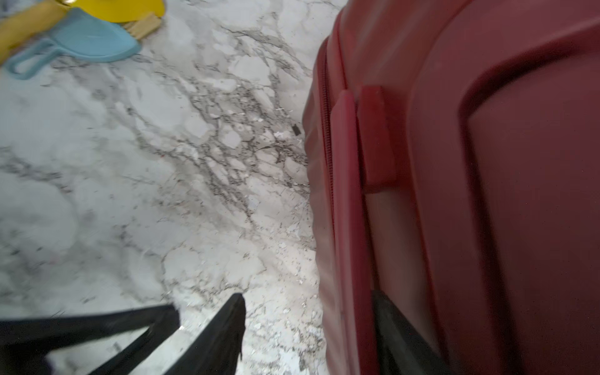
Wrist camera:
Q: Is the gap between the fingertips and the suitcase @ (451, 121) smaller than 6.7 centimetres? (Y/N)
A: N
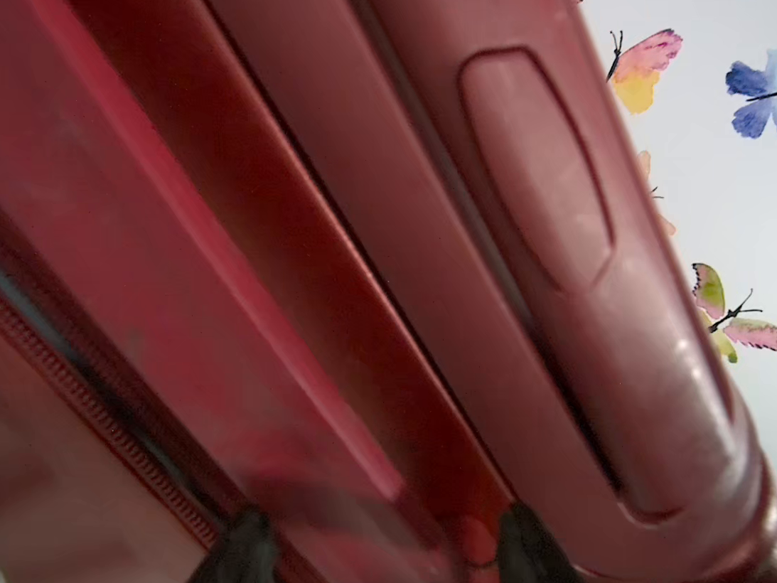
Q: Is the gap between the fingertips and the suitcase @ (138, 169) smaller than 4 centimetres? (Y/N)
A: N
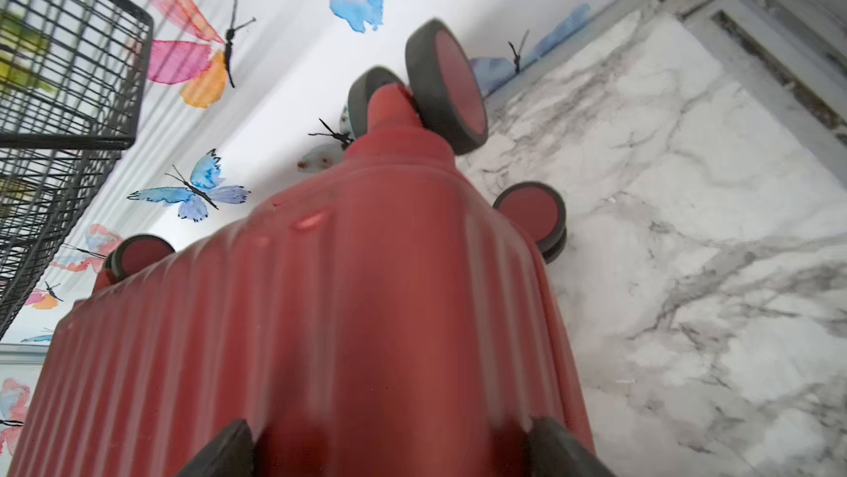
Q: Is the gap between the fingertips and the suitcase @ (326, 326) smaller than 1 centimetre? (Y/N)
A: N
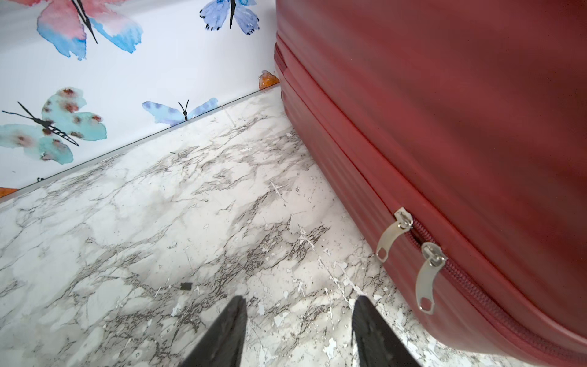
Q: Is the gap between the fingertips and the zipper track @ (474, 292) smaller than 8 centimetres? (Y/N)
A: N
